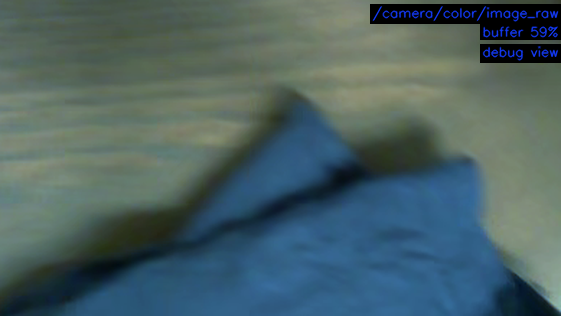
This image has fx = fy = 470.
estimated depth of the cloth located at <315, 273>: 0.254 meters.
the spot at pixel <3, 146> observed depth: 0.260 meters.
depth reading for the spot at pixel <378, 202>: 0.264 meters.
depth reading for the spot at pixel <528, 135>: 0.338 meters.
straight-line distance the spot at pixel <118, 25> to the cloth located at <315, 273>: 0.176 meters.
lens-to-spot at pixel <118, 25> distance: 0.279 meters.
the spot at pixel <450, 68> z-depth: 0.327 meters.
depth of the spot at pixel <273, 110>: 0.294 meters.
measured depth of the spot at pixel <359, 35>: 0.313 meters.
